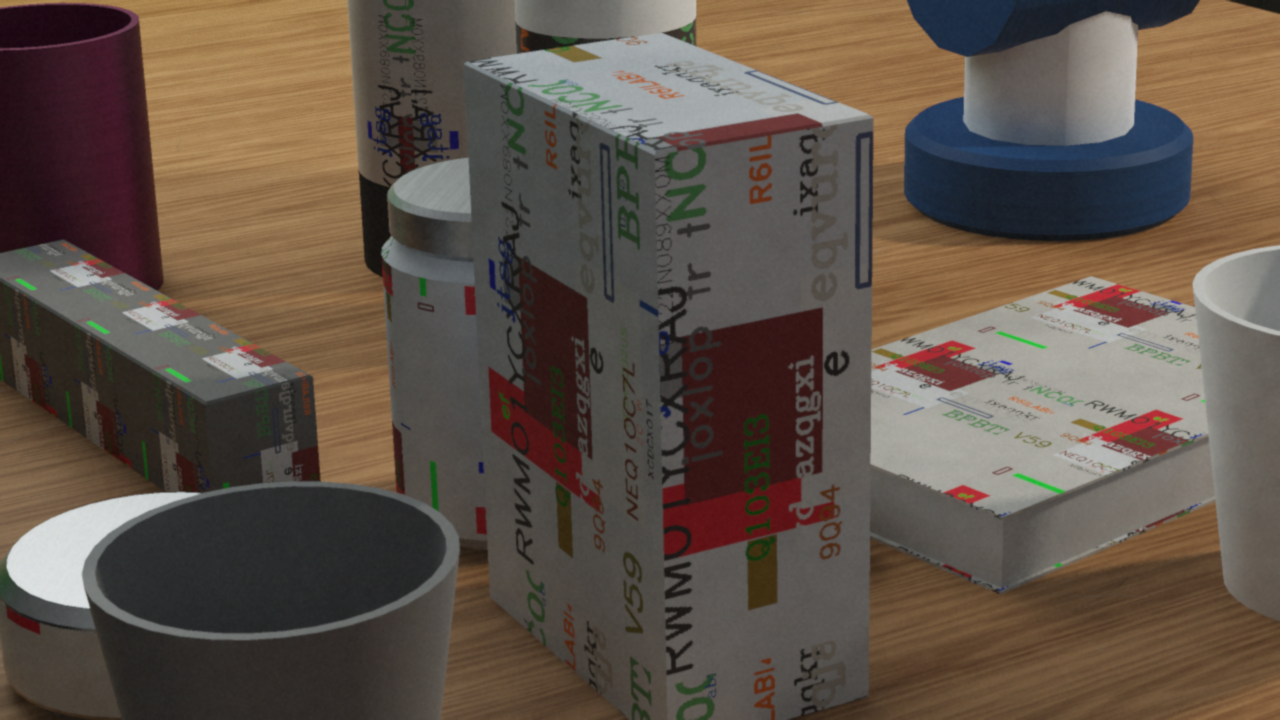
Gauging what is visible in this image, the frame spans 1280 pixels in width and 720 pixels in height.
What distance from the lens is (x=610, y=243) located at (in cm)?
63.0

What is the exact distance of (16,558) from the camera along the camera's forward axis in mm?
698

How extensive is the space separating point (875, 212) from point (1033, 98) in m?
0.087

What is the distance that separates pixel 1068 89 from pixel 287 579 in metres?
0.535

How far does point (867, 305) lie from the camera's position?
0.644 meters

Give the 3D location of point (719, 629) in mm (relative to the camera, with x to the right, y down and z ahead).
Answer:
(20, 69, 652)

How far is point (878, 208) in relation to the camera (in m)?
1.104

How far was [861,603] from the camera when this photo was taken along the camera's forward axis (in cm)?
67.2

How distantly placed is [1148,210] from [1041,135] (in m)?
0.054

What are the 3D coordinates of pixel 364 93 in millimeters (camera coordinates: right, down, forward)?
(-110, -106, 1008)

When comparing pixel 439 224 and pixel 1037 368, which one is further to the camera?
pixel 1037 368

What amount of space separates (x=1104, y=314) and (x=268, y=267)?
0.353m

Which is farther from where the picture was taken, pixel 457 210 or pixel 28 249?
pixel 28 249

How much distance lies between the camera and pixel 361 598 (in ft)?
2.023

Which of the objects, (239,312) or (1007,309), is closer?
(1007,309)

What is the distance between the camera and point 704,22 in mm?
1450

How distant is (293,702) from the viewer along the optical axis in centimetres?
54.7
